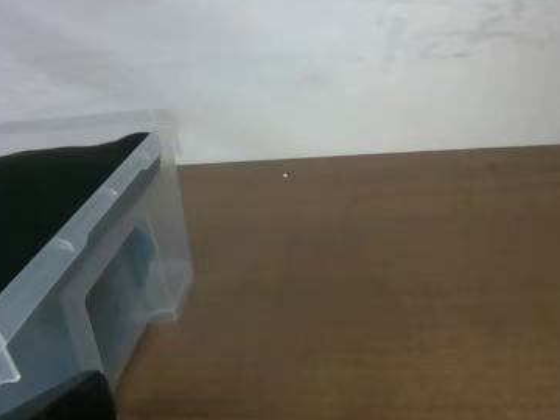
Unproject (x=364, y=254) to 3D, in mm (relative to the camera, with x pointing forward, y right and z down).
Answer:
(432, 74, 38)

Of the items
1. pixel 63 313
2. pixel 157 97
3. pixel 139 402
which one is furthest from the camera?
pixel 157 97

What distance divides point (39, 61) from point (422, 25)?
17.78 inches

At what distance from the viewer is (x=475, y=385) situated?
0.290m

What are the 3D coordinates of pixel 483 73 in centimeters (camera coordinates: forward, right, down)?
(54.5, 23.0, -15.5)

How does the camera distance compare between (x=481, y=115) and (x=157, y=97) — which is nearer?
(x=481, y=115)

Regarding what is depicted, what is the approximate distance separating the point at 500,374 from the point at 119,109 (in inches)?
21.27

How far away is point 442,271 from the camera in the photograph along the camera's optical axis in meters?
0.392

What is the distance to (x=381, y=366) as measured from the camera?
1.039 feet

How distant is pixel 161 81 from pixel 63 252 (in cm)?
42.7

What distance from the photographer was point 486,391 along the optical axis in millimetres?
284

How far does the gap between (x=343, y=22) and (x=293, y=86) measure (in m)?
0.094

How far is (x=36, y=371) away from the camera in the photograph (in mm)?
235

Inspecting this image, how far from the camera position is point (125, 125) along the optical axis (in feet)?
1.318

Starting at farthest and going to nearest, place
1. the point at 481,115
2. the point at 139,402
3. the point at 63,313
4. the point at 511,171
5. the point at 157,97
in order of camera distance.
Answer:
the point at 157,97 → the point at 481,115 → the point at 511,171 → the point at 139,402 → the point at 63,313

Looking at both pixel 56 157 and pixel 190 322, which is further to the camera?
pixel 190 322

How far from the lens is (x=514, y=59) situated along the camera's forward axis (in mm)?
530

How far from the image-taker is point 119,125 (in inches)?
15.87

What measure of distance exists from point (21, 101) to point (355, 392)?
578mm

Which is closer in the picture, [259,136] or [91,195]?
[91,195]

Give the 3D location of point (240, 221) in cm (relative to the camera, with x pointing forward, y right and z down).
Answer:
(51.7, -3.7, 1.2)

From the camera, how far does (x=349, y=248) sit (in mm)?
443

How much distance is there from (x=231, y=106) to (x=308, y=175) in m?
0.130
